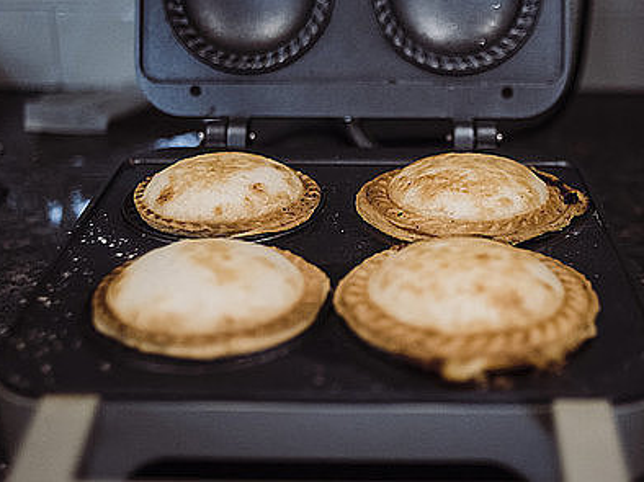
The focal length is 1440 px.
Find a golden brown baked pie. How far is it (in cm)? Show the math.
Position in the image: (469, 306)
Edges: (335, 296), (594, 316)
Apparent size = sqrt((594 - 335)^2 + (316 - 296)^2) = 260 px
True size: about 11.4 cm
Distance from the camera = focal length * true size / apparent size = 1440 * 11.4 / 260 = 63.1 cm
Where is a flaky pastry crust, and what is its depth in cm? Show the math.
Position in the image: (474, 343)
Edges: (337, 311), (595, 334)
Apparent size = sqrt((595 - 337)^2 + (334 - 311)^2) = 259 px
True size: about 11.1 cm
Distance from the camera = focal length * true size / apparent size = 1440 * 11.1 / 259 = 61.7 cm
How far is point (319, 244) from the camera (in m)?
0.738
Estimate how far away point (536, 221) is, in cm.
74.5
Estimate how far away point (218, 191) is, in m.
0.760
